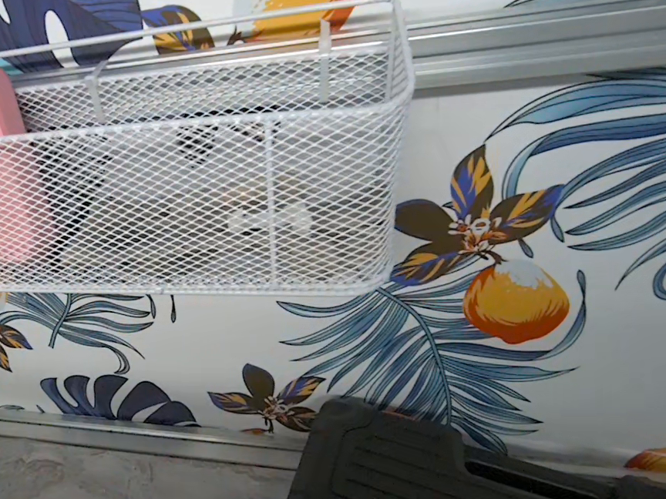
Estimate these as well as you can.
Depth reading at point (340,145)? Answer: 268 millimeters
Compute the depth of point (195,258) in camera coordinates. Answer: 308 millimeters
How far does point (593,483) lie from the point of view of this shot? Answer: 516 millimeters
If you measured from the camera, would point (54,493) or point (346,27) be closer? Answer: point (346,27)
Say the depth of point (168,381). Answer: 576 millimeters
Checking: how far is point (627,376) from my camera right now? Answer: 557 millimeters
